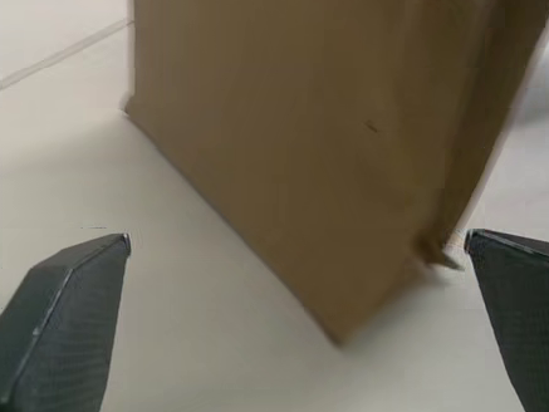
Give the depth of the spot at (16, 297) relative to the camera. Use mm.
From where the picture was taken, the spot at (16, 297) is about 68 mm away.
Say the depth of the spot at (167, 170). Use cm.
The spot at (167, 170) appears at a camera distance of 29 cm.
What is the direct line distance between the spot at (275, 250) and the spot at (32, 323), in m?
In the real scene, the spot at (275, 250) and the spot at (32, 323) are separated by 0.18 m, point to point.
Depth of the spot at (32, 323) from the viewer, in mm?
Looking through the camera, the spot at (32, 323) is about 61 mm away.
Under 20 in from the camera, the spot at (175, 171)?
yes
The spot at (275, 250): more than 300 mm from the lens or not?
no
